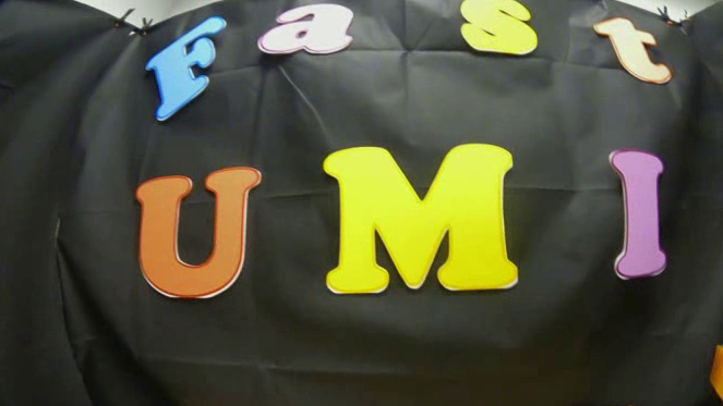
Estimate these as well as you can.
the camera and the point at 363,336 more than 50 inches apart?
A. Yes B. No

B

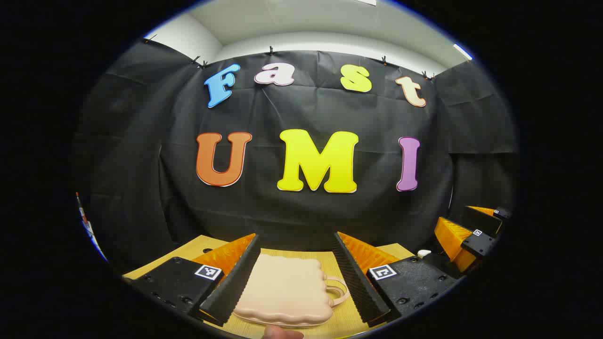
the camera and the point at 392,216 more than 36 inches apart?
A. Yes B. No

B

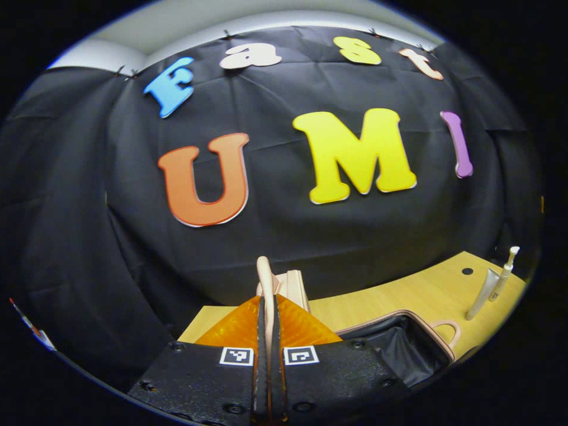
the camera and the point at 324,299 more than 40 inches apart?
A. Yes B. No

B

